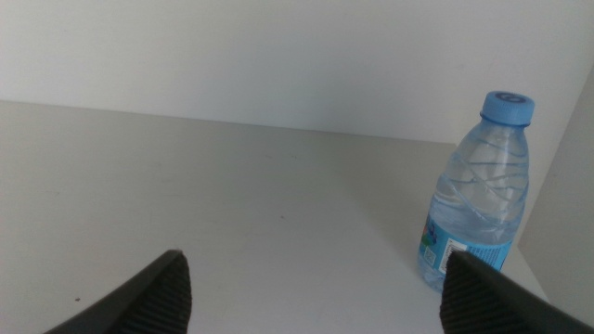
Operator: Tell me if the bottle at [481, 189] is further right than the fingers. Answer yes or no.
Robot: yes
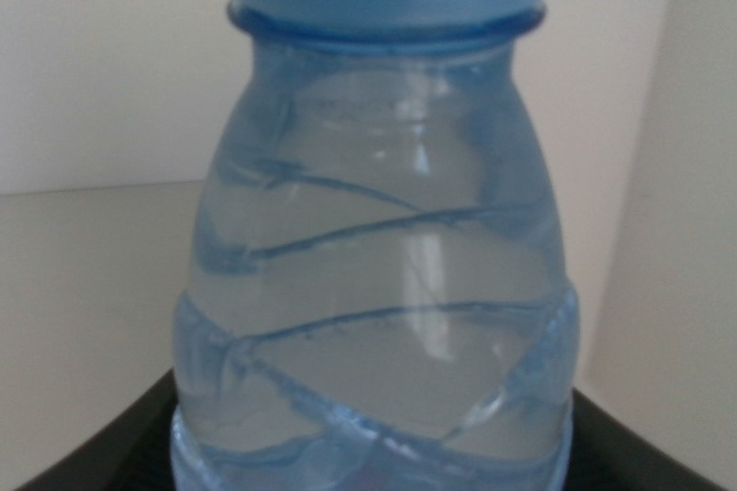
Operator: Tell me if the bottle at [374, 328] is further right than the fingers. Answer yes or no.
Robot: yes
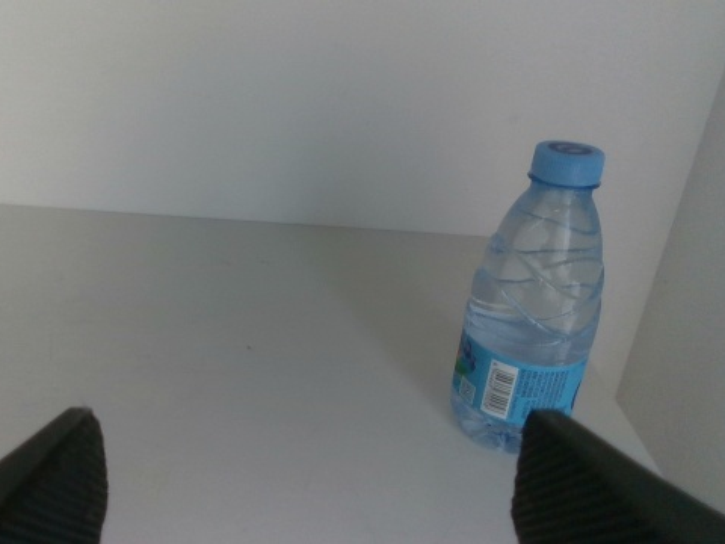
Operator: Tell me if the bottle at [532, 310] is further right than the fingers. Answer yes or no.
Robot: yes
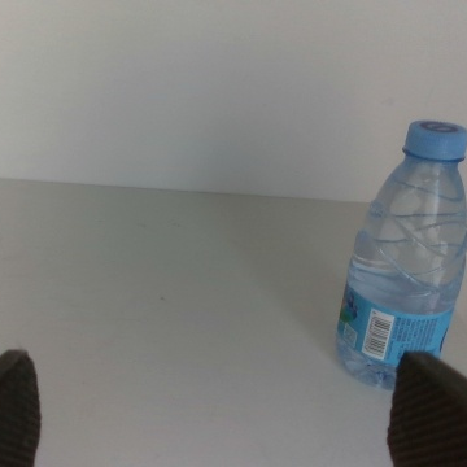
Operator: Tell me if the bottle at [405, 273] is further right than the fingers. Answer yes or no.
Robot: yes
